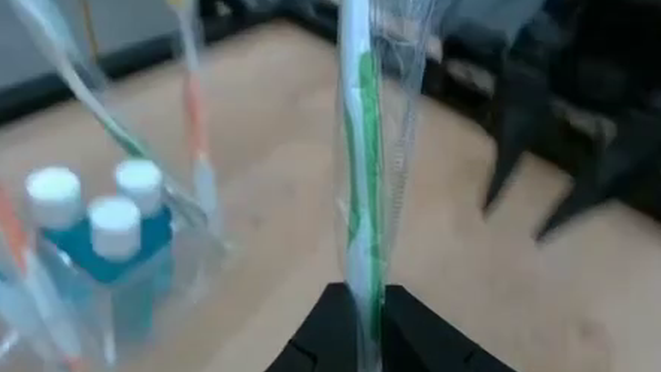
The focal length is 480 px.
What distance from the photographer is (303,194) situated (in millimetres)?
408

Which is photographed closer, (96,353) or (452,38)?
(96,353)

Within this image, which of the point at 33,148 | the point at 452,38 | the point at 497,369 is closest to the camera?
the point at 497,369

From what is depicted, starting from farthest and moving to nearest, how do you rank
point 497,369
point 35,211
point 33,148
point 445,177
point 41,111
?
point 445,177 > point 41,111 > point 33,148 > point 35,211 > point 497,369

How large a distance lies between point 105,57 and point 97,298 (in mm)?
304

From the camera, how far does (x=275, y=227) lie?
0.372 meters

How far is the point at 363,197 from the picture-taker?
0.102 m

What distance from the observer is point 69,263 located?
219 millimetres

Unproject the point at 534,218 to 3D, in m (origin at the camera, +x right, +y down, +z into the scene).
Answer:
(0.197, 0.032, 0.468)

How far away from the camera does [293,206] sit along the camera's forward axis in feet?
1.292

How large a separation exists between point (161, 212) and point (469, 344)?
0.212 metres

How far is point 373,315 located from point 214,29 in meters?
0.516

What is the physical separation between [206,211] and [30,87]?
0.691 ft

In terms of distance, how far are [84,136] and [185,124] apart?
0.084 metres

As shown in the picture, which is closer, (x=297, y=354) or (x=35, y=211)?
(x=297, y=354)

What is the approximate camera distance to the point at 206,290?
31.4cm

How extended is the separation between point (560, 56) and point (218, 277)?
0.805 ft

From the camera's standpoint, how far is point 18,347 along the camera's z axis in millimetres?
256

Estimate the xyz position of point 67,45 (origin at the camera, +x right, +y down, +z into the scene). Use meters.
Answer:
(-0.125, -0.066, 0.231)

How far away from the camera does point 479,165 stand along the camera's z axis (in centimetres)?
51.2

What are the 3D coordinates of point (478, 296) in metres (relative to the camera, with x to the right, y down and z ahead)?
(0.115, 0.087, 0.375)

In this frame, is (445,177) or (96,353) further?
(445,177)

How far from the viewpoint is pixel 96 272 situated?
0.220 m
